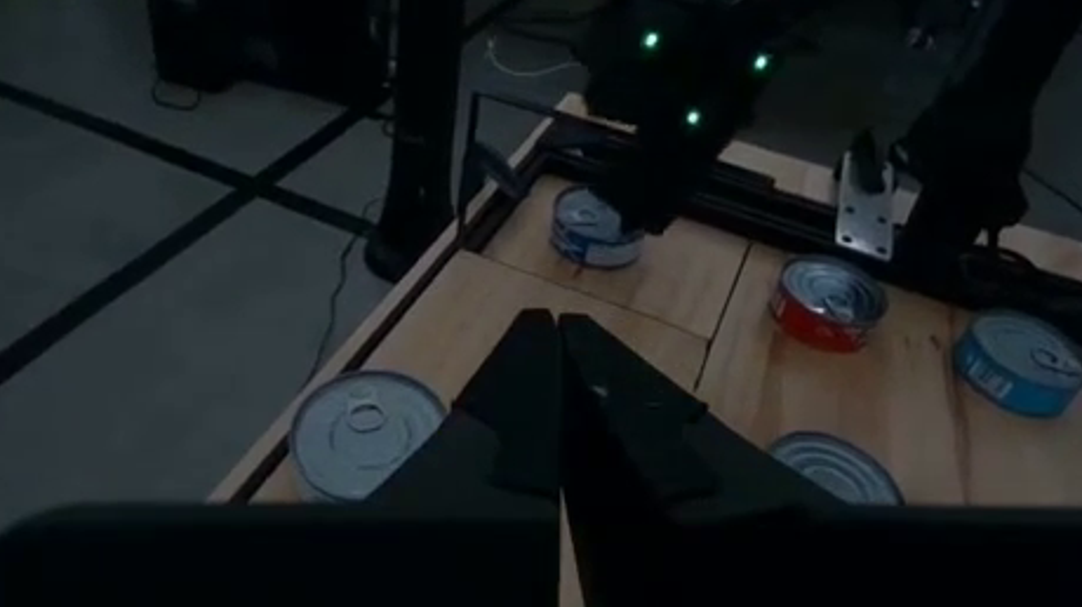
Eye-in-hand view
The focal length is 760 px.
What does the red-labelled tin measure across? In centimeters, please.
Around 7.6cm.
